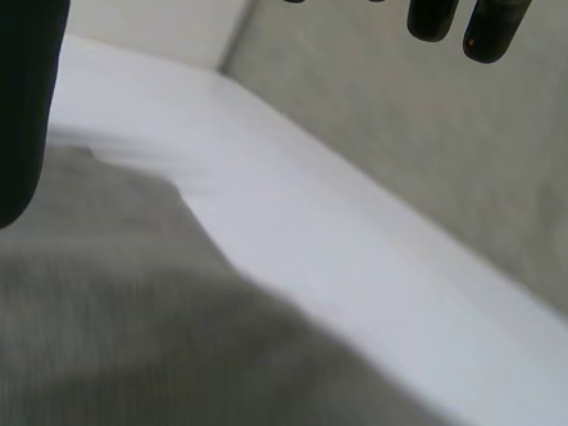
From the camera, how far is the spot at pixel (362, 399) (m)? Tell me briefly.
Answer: Depth: 0.309 m.
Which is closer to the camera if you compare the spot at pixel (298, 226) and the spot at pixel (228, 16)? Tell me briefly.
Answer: Should be the spot at pixel (298, 226).
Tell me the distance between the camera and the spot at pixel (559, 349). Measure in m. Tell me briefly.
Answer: Estimated at 0.522 m.
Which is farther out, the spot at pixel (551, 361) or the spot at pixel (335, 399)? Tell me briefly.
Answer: Probably the spot at pixel (551, 361).
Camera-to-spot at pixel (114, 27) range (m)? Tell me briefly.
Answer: Looks like 0.728 m.
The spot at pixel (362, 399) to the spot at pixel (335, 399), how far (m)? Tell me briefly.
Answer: ~0.021 m
